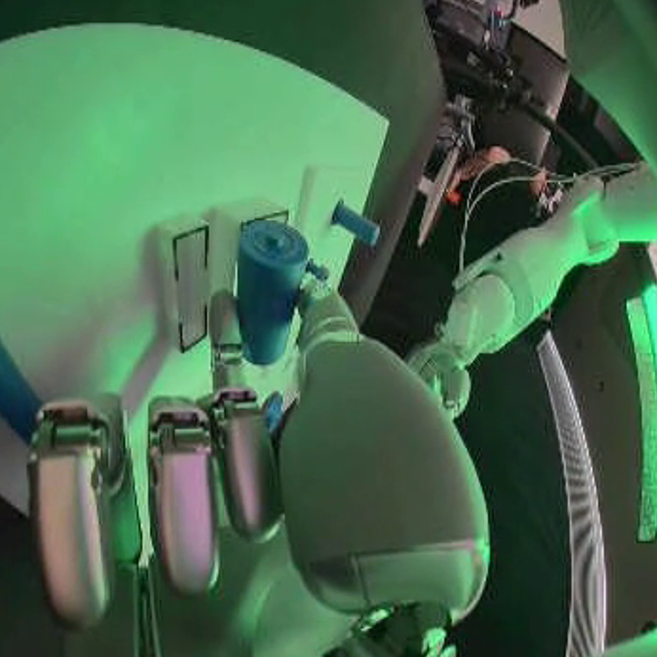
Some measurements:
**Between the surface at (x=337, y=156) and the surface at (x=295, y=198), how far is it? Roughly is fine.**
58 millimeters

**Estimate how far from the lens the surface at (x=154, y=124) is. Roughly is fine.**
72 millimeters

**How far from the camera would you say the surface at (x=149, y=230) is? Roughly is fine.**
88 millimeters

**Give the depth of the surface at (x=219, y=124) relative to the camera. Roughly is fine.**
98 millimeters

